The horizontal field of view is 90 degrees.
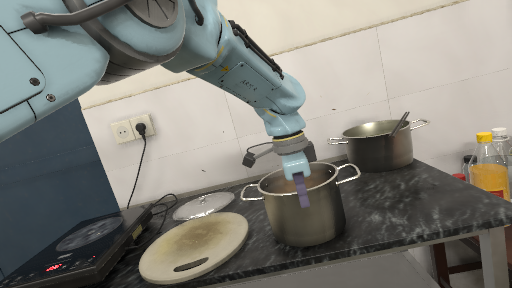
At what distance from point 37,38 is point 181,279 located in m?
0.534

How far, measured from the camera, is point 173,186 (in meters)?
1.093

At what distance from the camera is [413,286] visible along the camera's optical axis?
34.35 inches

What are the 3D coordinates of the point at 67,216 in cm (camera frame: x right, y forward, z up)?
(-98.3, 133.7, -37.8)

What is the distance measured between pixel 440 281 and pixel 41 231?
6.307 feet

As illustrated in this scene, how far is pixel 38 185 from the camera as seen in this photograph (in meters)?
1.309

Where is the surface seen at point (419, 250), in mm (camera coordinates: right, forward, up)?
(701, 1099, -457)

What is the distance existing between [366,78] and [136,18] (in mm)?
955

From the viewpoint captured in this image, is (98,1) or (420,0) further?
(420,0)

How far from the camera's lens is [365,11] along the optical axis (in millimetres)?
931

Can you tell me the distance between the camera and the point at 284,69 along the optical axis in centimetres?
97.6

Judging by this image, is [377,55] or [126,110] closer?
[377,55]

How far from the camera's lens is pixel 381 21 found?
93.5 cm

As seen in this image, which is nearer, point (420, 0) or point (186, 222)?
point (186, 222)

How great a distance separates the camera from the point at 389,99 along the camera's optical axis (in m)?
0.980

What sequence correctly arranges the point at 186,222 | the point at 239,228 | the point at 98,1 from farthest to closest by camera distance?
the point at 186,222
the point at 239,228
the point at 98,1

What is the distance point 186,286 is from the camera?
1.781 ft

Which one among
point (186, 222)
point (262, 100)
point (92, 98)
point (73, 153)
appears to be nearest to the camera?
point (262, 100)

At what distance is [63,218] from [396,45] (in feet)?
5.720

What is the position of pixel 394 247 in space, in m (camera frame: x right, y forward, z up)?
(0.272, 0.503, -0.203)

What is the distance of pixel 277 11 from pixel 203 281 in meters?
0.897

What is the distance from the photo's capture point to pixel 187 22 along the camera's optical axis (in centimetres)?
23.9

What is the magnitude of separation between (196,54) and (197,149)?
32.49 inches
